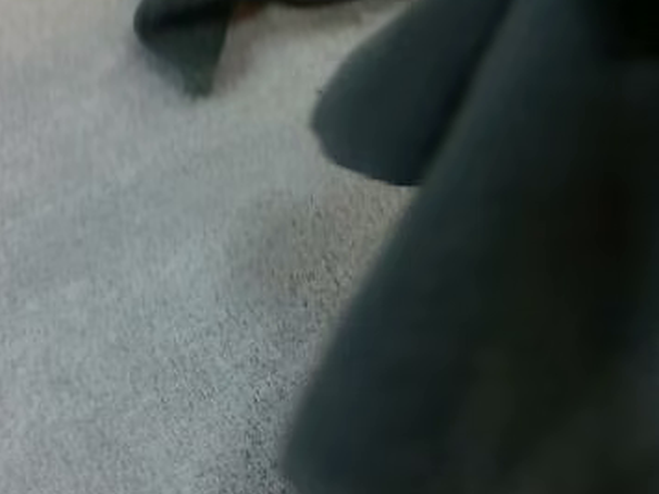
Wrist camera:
| the surface at [34, 111] camera depth | 53 cm |
| the surface at [324, 76] camera distance | 57 cm |
| lens-to-surface at [213, 39] distance | 57 cm |
| farther from camera (the surface at [56, 295] vs the surface at [543, 108]) | the surface at [56, 295] |
| depth of the surface at [435, 248] | 31 cm |
